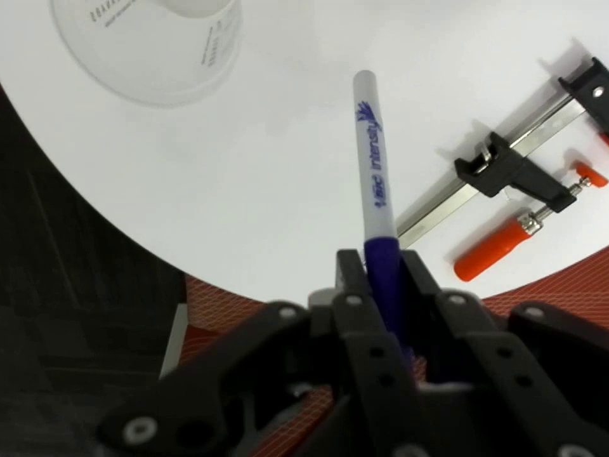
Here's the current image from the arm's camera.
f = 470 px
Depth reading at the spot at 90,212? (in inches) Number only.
49.5
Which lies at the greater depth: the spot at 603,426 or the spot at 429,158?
spot at 429,158
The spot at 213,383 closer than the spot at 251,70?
Yes
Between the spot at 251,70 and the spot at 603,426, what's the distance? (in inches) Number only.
12.5
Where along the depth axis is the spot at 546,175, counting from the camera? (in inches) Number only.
15.9
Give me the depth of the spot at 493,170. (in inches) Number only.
15.4
